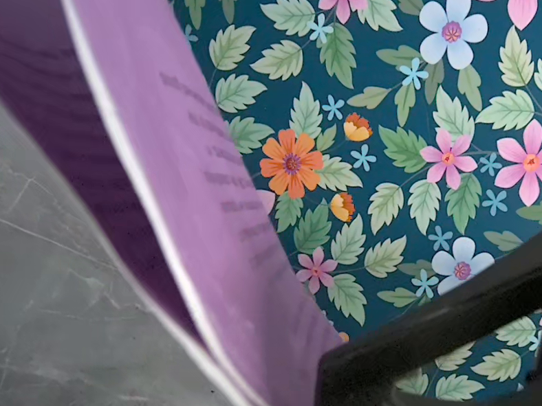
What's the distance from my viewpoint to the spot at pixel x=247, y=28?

0.651m

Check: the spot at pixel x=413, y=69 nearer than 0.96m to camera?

Yes

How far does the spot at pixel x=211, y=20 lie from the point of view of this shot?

0.666m

